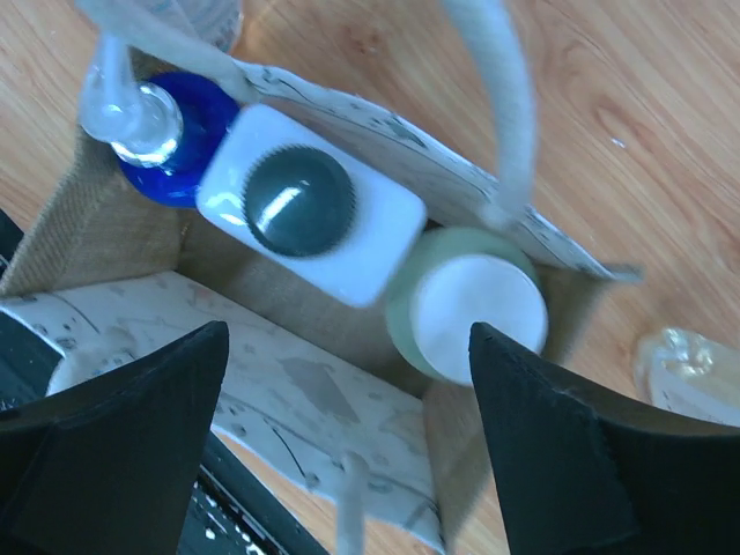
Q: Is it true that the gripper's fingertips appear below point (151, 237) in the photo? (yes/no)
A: Yes.
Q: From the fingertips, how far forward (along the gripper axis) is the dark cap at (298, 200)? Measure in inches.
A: Close to 1.0 in.
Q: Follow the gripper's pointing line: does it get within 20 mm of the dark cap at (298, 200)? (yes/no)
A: No
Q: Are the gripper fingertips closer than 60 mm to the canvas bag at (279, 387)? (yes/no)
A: No
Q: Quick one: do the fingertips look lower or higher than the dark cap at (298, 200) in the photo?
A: The fingertips are lower in the photo.
